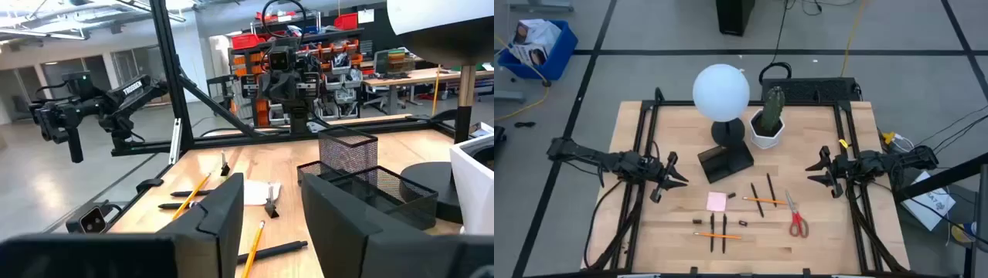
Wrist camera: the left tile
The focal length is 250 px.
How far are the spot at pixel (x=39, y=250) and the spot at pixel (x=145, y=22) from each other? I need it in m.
It's about 5.616 m.

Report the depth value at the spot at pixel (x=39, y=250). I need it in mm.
Depth: 35 mm.

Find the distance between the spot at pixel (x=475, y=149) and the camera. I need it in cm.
It's 26.4 cm away.

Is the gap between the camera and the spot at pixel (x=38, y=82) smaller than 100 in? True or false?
false

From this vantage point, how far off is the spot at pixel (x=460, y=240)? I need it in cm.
Approximately 3.6 cm.

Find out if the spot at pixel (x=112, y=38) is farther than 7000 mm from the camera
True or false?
false

